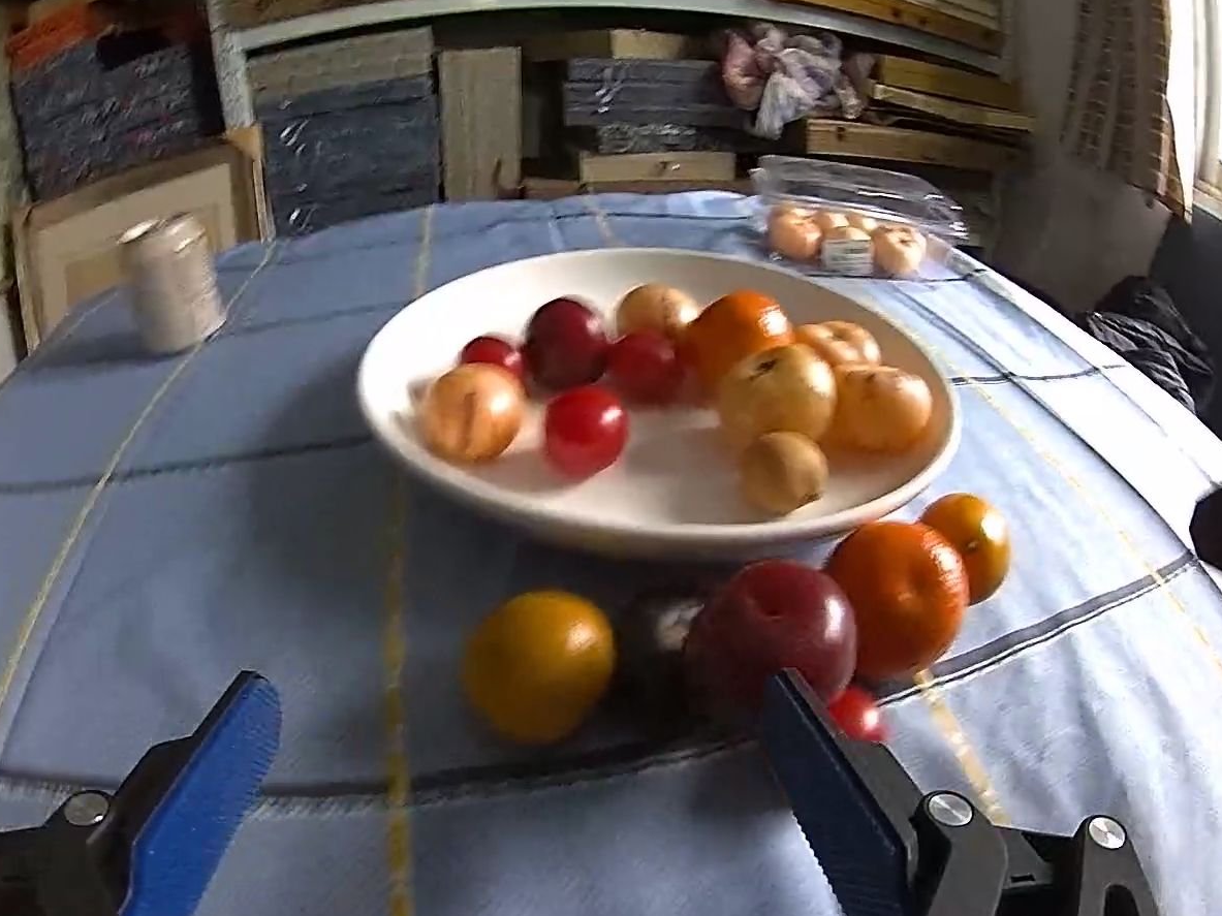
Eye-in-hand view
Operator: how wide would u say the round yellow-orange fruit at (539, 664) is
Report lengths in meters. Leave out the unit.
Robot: 0.034
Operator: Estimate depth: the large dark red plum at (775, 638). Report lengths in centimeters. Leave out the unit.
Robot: 13.1
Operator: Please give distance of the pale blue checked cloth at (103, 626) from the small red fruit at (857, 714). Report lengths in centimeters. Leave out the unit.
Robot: 24.5
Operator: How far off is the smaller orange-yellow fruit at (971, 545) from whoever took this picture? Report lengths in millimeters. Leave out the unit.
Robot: 160
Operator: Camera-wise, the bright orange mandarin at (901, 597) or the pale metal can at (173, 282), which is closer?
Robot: bright orange mandarin
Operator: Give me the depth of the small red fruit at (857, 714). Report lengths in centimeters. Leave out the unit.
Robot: 13.3
